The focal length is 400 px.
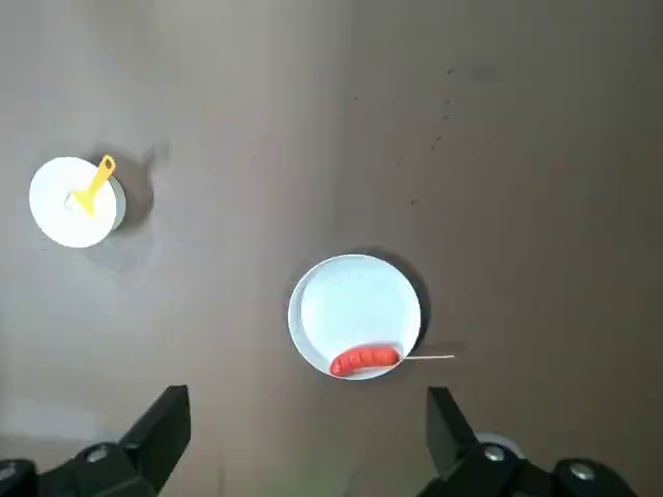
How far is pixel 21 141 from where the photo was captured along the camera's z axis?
0.559 meters

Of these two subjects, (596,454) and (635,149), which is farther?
(596,454)

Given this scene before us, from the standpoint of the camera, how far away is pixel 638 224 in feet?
1.734

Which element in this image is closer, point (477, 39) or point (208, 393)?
point (477, 39)

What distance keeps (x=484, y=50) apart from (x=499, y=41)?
2.1cm

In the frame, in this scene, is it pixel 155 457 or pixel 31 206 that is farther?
pixel 31 206

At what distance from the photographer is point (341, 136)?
1.745 ft

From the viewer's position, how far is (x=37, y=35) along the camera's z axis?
53.3 cm

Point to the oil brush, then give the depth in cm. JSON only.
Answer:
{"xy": [93, 186], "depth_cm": 52.2}

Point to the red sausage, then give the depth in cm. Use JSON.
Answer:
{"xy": [364, 359], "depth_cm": 55.6}

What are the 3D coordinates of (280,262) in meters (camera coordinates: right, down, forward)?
(-0.074, 0.017, 0.568)

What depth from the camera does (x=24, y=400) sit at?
632 mm

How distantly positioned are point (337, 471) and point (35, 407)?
488 mm

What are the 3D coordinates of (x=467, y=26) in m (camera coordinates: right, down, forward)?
(0.169, -0.281, 0.499)

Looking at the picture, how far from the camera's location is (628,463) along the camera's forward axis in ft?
1.932

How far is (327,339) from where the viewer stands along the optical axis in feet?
1.897

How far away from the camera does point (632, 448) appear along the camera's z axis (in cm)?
58.5

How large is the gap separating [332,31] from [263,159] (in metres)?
0.186

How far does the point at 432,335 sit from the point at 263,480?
35.6 centimetres
